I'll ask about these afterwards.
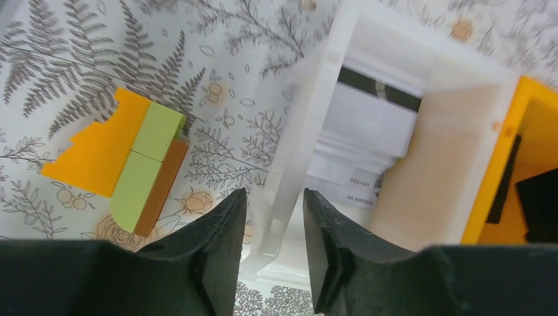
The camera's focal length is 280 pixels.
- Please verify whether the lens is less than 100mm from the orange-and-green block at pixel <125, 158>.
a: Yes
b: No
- b
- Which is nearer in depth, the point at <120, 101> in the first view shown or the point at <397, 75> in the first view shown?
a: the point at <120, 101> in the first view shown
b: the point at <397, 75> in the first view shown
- a
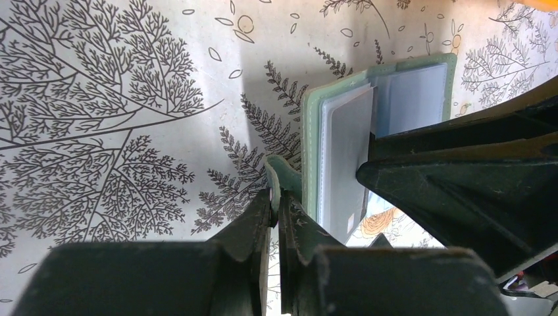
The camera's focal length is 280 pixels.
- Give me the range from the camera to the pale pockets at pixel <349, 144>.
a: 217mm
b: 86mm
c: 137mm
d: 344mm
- c
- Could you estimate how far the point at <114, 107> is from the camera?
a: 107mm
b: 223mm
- a
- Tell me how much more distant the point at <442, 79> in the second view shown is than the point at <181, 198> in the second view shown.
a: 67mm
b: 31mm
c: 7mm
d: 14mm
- a
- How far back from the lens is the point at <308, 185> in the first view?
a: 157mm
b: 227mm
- b
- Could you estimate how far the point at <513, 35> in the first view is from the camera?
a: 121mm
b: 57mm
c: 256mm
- c
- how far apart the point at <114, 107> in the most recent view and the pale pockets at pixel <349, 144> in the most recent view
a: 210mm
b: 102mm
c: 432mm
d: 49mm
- b
